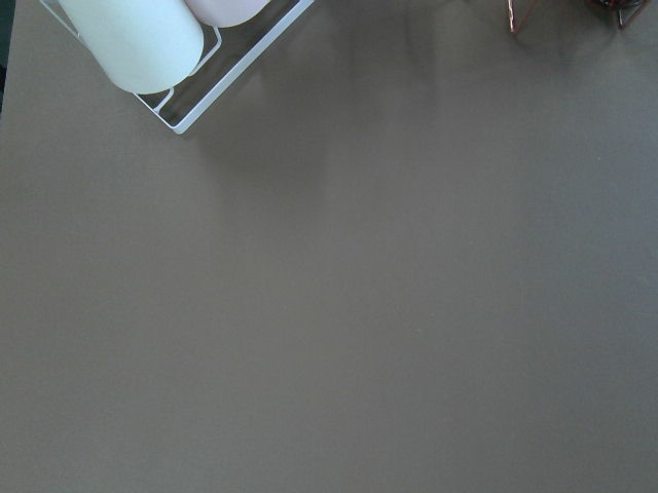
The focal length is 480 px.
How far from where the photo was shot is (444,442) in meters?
0.369

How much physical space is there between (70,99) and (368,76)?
0.882ft

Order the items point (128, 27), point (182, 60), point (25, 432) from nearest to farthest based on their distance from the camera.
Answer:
point (128, 27) → point (182, 60) → point (25, 432)

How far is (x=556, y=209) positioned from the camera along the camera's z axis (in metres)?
0.387

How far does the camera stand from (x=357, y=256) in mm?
394

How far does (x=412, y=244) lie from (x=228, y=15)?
21.9 cm

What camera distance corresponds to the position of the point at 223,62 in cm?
42.1

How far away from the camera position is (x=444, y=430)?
37.0 cm

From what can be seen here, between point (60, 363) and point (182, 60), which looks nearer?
point (182, 60)

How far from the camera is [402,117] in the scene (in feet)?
1.333

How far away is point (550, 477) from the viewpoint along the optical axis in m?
0.360

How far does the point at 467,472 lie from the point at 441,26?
368 millimetres

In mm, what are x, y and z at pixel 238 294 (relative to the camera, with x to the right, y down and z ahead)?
(-76, 37, 397)

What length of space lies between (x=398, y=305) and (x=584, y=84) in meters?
0.242

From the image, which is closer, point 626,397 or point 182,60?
point 182,60

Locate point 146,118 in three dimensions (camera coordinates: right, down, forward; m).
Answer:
(-0.162, -0.116, 0.424)

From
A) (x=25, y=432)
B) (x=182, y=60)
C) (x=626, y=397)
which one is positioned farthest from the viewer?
(x=25, y=432)

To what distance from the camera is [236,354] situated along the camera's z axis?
390mm

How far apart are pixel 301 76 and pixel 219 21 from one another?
0.322ft

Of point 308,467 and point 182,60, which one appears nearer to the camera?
point 182,60

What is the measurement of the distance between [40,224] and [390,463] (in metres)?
0.357

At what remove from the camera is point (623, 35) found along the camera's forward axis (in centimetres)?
40.1

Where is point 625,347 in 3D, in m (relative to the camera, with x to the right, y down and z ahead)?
(0.229, 0.076, 0.368)
